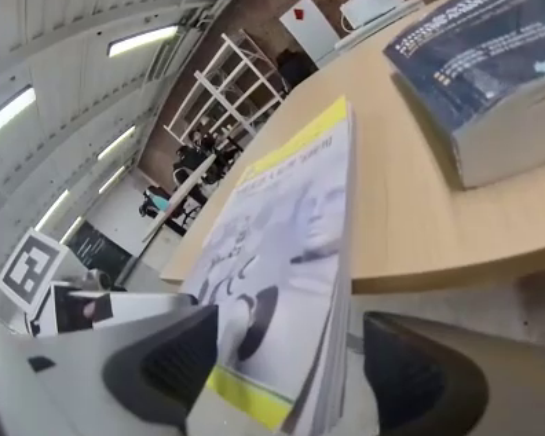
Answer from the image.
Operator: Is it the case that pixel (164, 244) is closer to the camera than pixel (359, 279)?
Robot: no
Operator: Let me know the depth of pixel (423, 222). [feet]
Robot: 0.3 feet
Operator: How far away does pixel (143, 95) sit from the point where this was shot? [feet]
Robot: 13.3 feet
